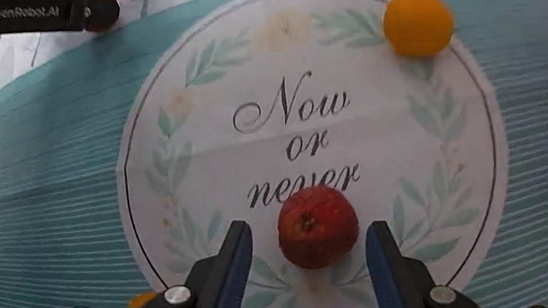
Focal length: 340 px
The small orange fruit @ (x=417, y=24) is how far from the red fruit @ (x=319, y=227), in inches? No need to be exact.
About 4 inches, straight-line.
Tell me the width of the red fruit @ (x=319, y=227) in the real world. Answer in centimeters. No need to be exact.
Around 3 centimeters, I'd say.
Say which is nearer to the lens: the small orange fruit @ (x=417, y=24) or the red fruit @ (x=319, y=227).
The red fruit is closer to the camera.
